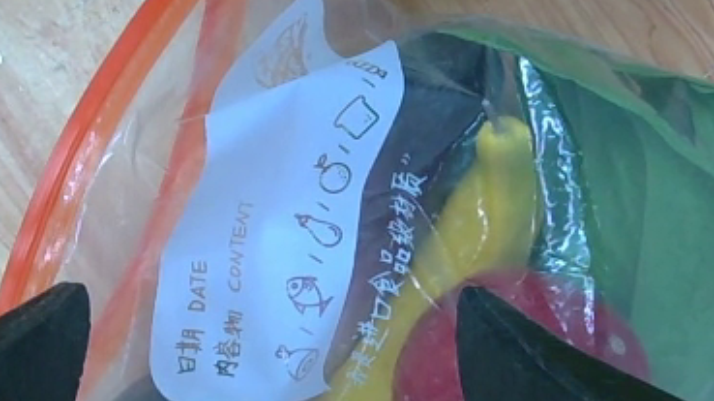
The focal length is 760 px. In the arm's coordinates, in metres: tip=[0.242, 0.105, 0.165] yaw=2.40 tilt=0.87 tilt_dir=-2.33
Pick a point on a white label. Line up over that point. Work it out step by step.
White label: pixel (258, 260)
Spot straight below the gripper: (272, 281)
Offset right in the image ≈ -0.003 m
Offset up in the image ≈ 0.005 m
Image right, in the arm's axes = (cos(yaw), sin(yaw)) = (cos(2.40), sin(2.40)) = (-0.737, 0.675)
Image up, in the arm's axes = (-sin(yaw), cos(yaw)) = (-0.675, -0.737)
Move = offset right × image right + offset up × image up = -0.003 × (-0.737, 0.675) + 0.005 × (-0.675, -0.737) = (-0.001, -0.006) m
New position = tip + move = (0.242, 0.105) + (-0.001, -0.006) = (0.241, 0.099) m
Distance to move = √((-0.001)² + (-0.006)²) = 0.006 m
Lined up to begin with (within 0.02 m)? 0.006 < 0.02, so yes
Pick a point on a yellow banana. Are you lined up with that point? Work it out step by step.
Yellow banana: pixel (490, 215)
Spot straight below the gripper: (272, 281)
Offset right in the image ≈ 0.062 m
Offset up in the image ≈ 0.017 m
Image right, in the arm's axes = (cos(yaw), sin(yaw)) = (cos(2.40), sin(2.40)) = (-0.737, 0.675)
Image up, in the arm's axes = (-sin(yaw), cos(yaw)) = (-0.675, -0.737)
Move = offset right × image right + offset up × image up = 0.062 × (-0.737, 0.675) + 0.017 × (-0.675, -0.737) = (-0.057, 0.029) m
New position = tip + move = (0.242, 0.105) + (-0.057, 0.029) = (0.185, 0.134) m
Distance to move = √((-0.057)² + 0.029²) = 0.064 m
Lined up (within 0.02 m)? 0.064 ≥ 0.02, so no
